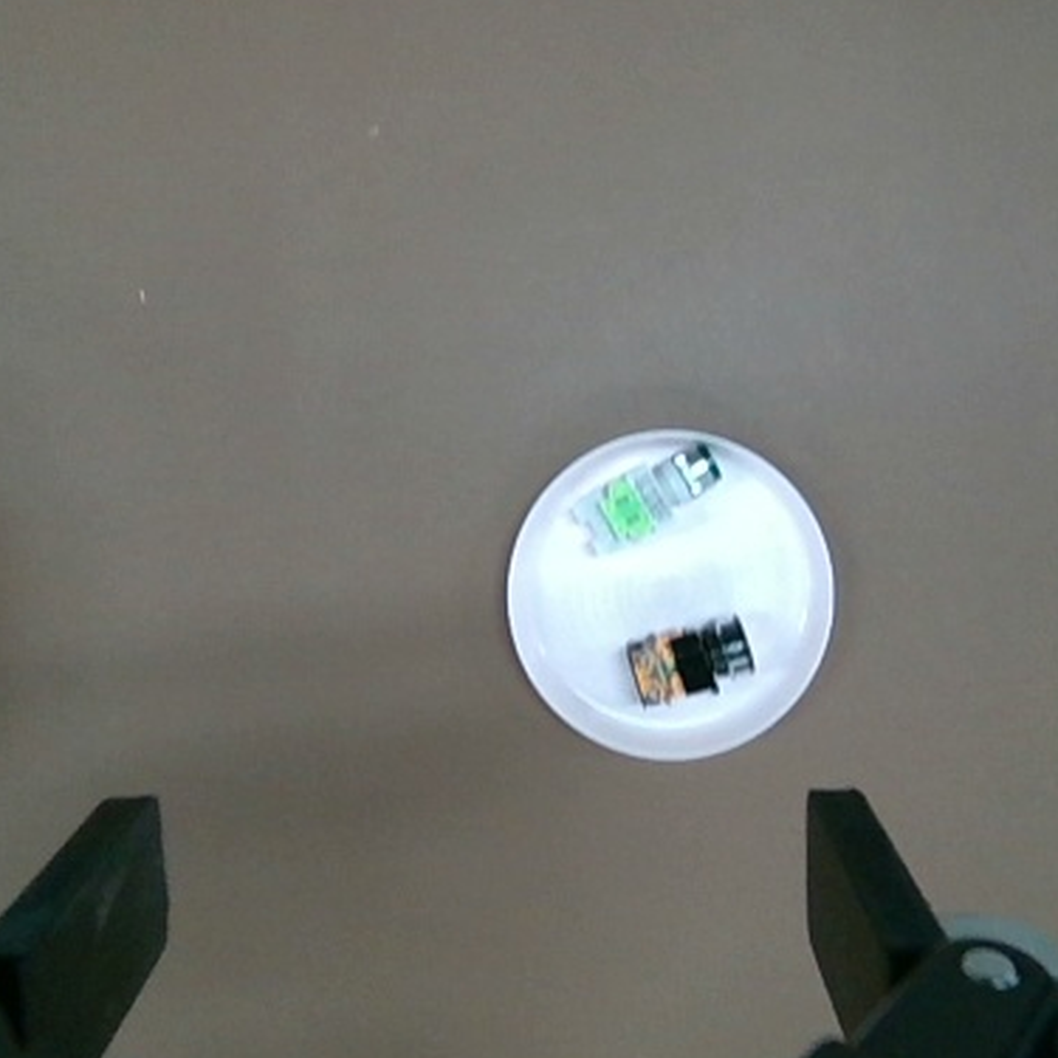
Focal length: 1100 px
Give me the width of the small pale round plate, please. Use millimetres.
187 mm
